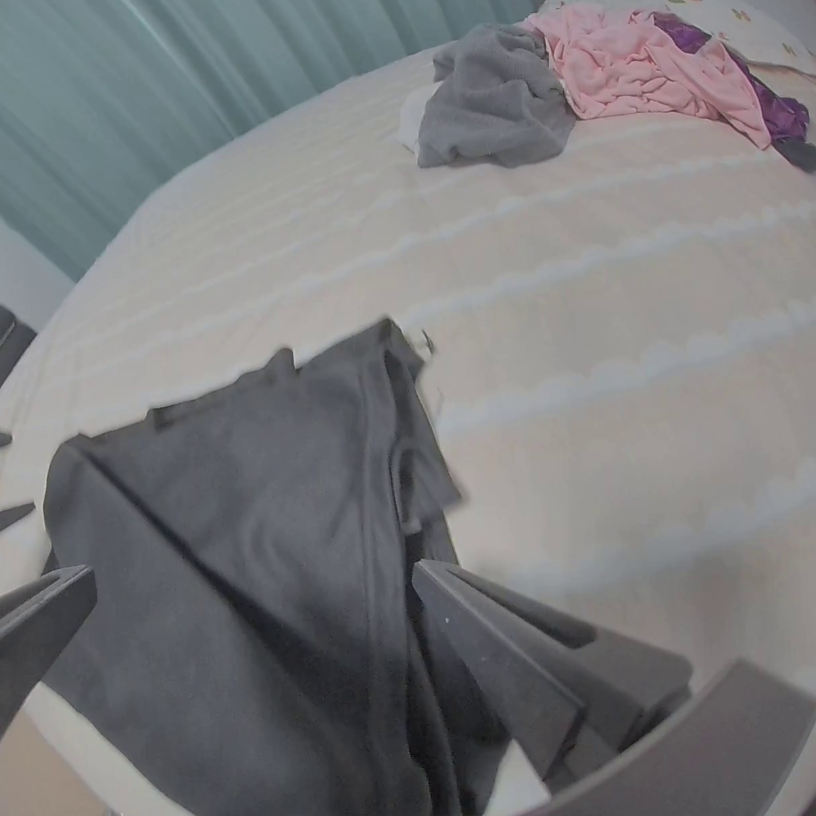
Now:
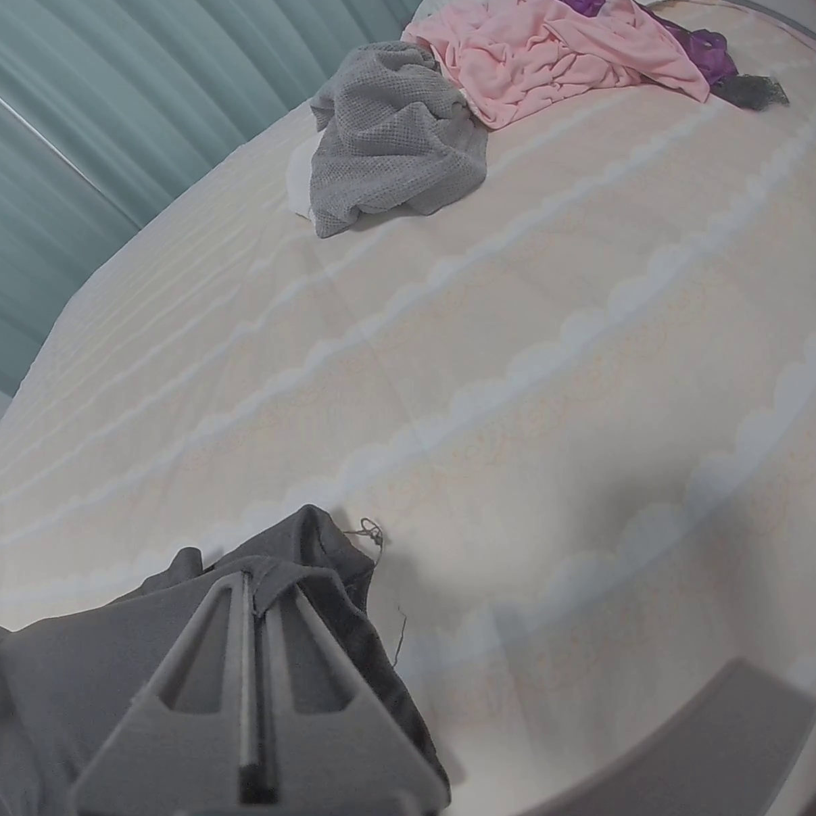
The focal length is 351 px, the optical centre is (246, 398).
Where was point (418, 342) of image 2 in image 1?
[480, 244]
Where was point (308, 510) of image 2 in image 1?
[386, 321]
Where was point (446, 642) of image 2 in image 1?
[466, 411]
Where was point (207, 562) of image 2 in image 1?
[298, 363]
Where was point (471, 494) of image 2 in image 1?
[496, 331]
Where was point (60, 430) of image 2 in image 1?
[150, 290]
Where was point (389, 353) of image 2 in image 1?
[458, 248]
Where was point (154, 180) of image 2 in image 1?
[253, 92]
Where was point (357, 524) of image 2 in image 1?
[419, 336]
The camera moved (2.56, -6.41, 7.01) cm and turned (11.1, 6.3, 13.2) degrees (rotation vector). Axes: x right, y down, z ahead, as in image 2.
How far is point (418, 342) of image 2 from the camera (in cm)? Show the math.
Match in image 1: (480, 244)
Lens distortion: too large to triangulate
Estimated depth ≈ 16.0 cm
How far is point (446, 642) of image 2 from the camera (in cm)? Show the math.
Match in image 1: (466, 411)
Lens distortion: too large to triangulate
Estimated depth ≈ 8.9 cm
